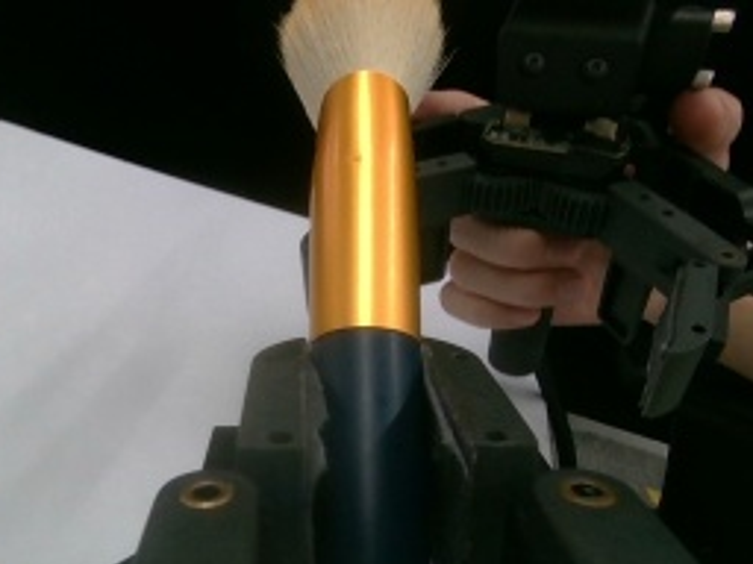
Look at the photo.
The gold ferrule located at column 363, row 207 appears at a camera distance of 9 cm.
